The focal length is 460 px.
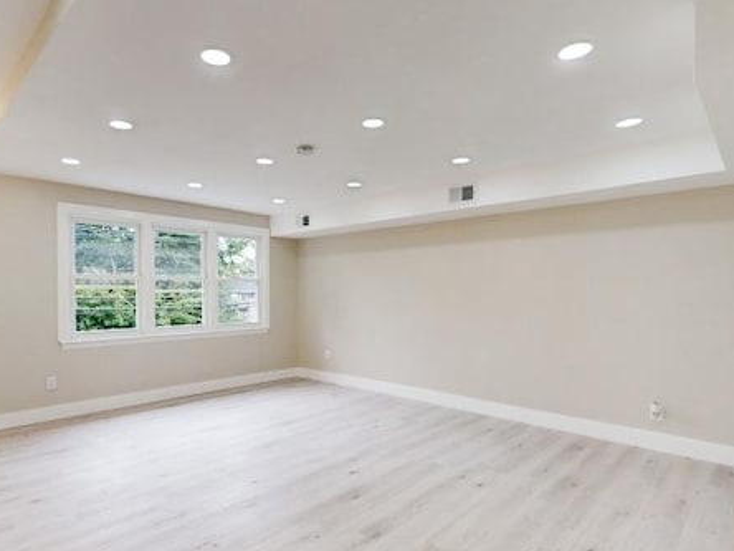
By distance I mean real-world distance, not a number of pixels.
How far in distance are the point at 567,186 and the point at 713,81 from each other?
77.3 inches

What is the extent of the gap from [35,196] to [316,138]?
3.25 metres

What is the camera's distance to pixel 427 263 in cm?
563

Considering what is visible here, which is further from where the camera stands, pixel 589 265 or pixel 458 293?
pixel 458 293

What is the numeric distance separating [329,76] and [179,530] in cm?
261

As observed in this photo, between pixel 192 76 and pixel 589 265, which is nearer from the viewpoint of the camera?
pixel 192 76

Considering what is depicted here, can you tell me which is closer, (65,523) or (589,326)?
(65,523)

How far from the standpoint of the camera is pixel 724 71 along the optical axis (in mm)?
1903

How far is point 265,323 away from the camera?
6798 mm

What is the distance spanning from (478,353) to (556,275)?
1.21 metres

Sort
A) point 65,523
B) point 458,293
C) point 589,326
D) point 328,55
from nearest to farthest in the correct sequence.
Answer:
point 328,55, point 65,523, point 589,326, point 458,293

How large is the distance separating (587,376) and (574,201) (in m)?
1.65

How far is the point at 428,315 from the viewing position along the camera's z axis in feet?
18.3

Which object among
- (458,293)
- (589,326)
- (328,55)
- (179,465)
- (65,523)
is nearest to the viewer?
(328,55)

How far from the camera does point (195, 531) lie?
256 cm

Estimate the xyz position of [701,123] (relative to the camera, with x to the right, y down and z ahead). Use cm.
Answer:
(223, -101, 306)

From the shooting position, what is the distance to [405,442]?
4.07 metres

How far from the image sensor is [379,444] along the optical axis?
13.2ft

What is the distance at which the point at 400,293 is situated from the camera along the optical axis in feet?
19.4

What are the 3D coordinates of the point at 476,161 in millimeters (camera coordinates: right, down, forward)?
(951, -977, 3994)

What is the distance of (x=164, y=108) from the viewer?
290 cm

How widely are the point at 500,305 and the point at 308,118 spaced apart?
117 inches

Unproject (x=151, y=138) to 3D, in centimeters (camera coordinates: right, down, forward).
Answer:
(-159, -101, 347)
